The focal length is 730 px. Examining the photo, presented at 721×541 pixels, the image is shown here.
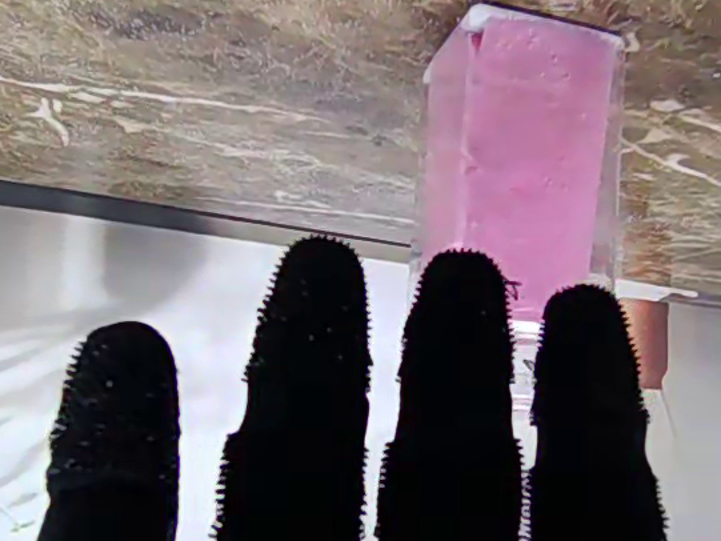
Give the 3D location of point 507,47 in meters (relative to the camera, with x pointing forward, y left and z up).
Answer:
(0.239, -0.048, 0.071)

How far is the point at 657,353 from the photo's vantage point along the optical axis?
753mm

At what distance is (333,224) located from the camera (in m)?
0.56

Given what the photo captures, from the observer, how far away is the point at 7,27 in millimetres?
298

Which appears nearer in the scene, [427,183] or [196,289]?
[427,183]

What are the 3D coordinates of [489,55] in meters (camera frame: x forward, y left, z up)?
(0.238, -0.042, 0.068)

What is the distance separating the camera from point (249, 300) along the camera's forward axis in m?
0.66

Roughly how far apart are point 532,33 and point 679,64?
6.3 centimetres

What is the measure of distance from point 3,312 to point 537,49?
49.3 centimetres

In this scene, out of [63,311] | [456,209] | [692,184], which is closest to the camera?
[456,209]

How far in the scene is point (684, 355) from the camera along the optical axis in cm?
77.1

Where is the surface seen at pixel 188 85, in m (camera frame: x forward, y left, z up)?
(0.336, 0.073, 0.078)

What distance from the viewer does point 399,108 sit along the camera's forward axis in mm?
331

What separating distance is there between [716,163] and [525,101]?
16.5 cm

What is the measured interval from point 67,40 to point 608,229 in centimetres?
21.8

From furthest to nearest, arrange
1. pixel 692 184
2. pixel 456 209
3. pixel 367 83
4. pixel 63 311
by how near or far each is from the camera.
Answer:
pixel 63 311, pixel 692 184, pixel 367 83, pixel 456 209

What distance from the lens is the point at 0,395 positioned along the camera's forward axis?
0.58 metres

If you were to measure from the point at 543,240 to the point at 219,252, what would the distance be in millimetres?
458

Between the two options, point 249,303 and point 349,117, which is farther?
point 249,303

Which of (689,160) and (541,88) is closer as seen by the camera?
(541,88)

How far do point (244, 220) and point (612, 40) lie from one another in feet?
1.22

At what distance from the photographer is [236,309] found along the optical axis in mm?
652

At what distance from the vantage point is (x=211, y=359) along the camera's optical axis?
25.18 inches
